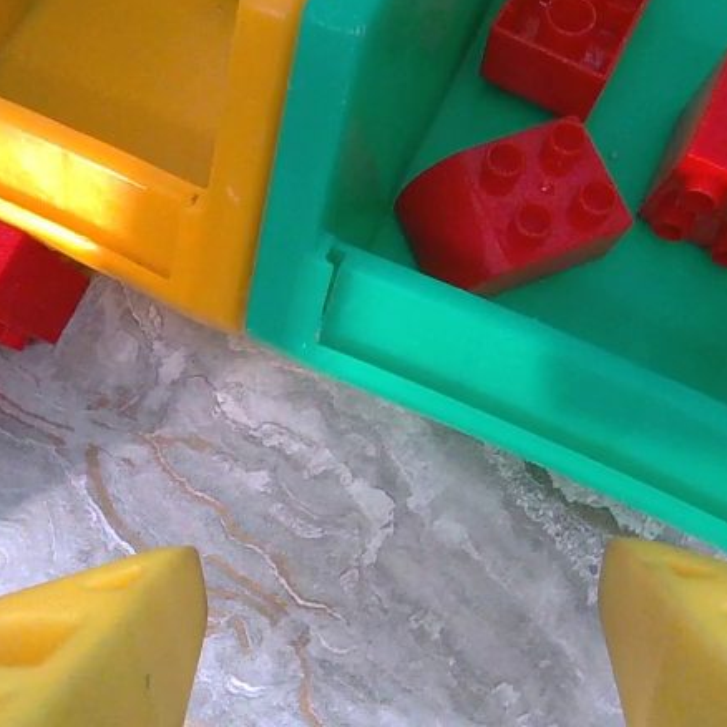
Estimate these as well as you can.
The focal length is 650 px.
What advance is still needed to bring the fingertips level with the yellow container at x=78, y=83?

12.3 cm or so.

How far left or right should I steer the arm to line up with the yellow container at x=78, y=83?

That's 8.9 cm left.

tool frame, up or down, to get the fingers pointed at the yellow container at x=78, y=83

The gripper should go up.

